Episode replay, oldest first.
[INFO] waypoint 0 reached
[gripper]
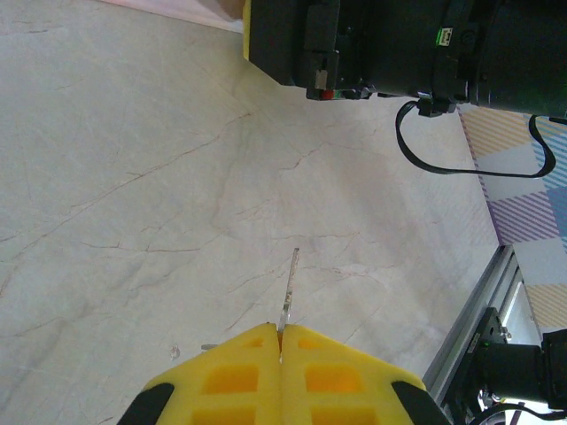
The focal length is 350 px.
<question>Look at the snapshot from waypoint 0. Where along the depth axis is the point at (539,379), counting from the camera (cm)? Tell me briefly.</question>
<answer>About 36.4 centimeters.</answer>
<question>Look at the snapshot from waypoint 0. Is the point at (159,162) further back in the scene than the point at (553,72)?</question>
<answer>yes</answer>
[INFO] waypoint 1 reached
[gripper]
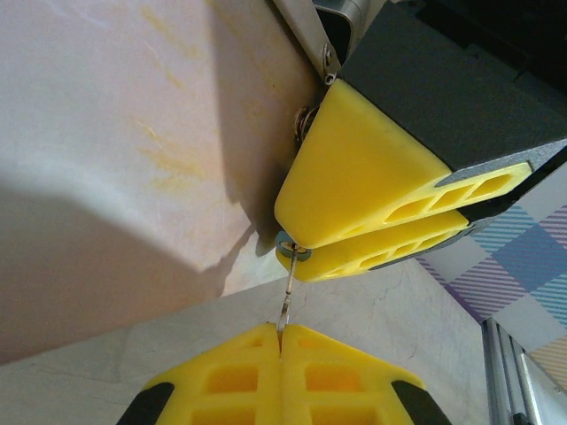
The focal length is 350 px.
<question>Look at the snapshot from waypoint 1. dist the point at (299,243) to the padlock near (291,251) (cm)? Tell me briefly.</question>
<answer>Best guess: 1.4 centimeters.</answer>
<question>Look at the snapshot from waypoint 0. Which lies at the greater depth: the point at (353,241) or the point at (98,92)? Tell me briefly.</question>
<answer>My answer is the point at (353,241).</answer>
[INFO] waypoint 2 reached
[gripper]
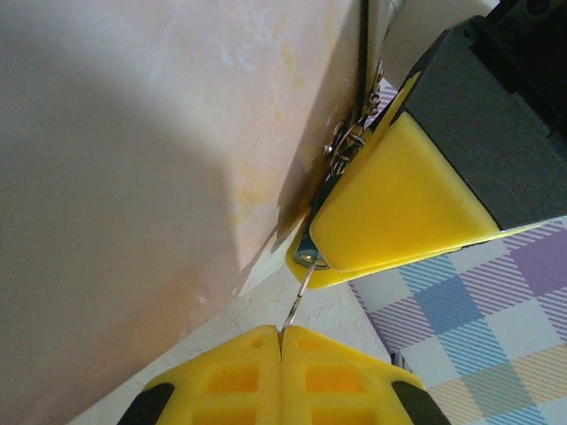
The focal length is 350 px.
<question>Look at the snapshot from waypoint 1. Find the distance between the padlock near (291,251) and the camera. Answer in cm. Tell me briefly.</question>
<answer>About 10.4 centimeters from the camera.</answer>
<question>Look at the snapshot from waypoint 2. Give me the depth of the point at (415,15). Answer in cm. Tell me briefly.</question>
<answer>About 13.7 centimeters from the camera.</answer>
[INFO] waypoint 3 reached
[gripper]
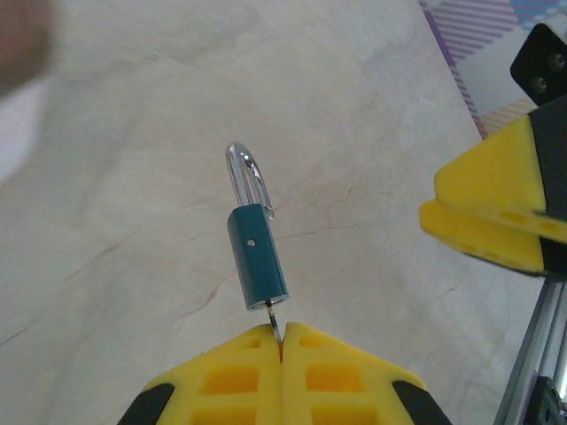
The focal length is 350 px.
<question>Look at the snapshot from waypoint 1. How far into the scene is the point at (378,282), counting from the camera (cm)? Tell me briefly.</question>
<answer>The depth is 44.8 centimeters.</answer>
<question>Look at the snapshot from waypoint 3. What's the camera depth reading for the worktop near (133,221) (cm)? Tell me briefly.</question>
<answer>16.5 centimeters from the camera.</answer>
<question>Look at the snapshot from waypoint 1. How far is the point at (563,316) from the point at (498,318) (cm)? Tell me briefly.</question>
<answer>Looks like 9.3 centimeters.</answer>
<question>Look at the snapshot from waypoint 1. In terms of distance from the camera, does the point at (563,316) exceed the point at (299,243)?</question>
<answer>yes</answer>
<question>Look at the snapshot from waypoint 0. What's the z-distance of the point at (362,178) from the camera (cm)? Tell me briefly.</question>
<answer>Estimated at 33.3 centimeters.</answer>
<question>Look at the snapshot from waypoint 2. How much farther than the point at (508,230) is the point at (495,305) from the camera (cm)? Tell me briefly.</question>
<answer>Looks like 51.6 centimeters.</answer>
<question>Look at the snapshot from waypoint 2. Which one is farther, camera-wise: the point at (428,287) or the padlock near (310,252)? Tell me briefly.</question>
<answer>the point at (428,287)</answer>
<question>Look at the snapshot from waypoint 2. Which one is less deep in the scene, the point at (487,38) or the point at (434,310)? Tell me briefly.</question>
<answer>The point at (487,38), by the look of it.</answer>
